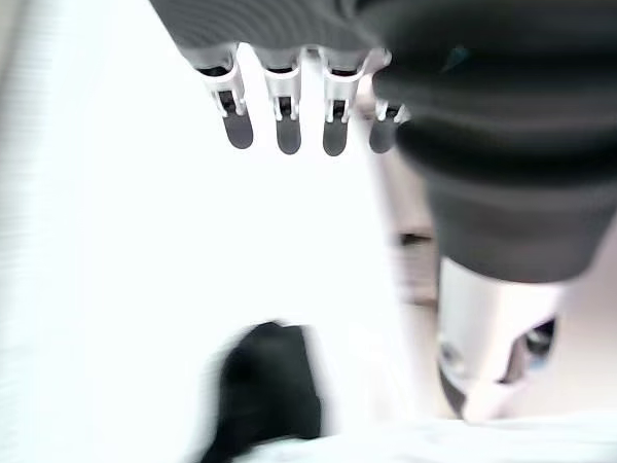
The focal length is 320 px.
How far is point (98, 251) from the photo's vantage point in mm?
364

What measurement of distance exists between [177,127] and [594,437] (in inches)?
22.55

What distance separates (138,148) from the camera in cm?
44.1

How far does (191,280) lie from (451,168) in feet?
1.385

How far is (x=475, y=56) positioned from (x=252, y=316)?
51.3 centimetres

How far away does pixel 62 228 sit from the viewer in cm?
35.1

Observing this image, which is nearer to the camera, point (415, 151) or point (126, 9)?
point (415, 151)

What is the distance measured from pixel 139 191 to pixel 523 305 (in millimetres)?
431

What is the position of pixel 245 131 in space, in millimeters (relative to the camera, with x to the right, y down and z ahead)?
(-30, -47, 156)

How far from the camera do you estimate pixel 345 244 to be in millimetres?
820

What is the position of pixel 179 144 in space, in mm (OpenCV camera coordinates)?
(-195, -131, 505)

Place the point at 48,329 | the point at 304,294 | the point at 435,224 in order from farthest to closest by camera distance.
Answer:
the point at 304,294 > the point at 48,329 > the point at 435,224

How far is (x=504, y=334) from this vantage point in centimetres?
15.2

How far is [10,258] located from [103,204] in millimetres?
100

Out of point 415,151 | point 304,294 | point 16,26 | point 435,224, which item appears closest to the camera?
point 415,151

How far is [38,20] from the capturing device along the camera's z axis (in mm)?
434

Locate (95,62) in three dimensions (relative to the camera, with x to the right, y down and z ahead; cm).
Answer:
(-27.5, -21.8, 43.8)

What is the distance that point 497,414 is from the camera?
0.678 ft

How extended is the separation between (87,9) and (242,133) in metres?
0.480

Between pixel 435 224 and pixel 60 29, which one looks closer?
pixel 435 224

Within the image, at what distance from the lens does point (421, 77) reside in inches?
2.60

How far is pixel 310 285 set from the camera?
2.177 ft

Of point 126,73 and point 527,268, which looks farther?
point 126,73
